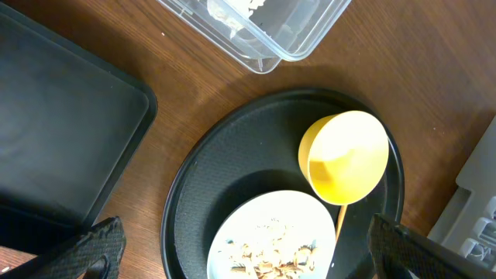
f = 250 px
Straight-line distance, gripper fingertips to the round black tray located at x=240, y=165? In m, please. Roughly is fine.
About 0.22 m.

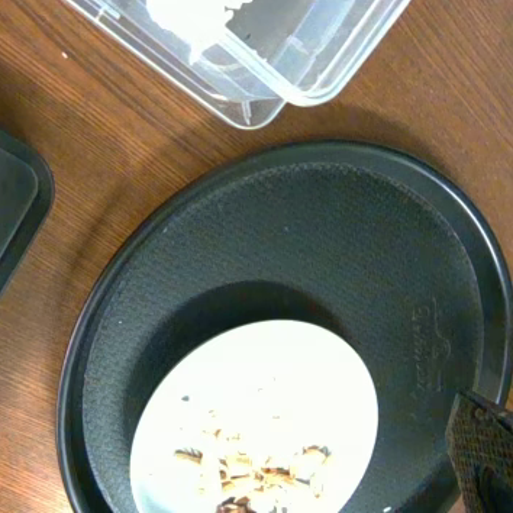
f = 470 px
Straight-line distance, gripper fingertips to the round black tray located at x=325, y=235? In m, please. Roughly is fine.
About 0.26 m.

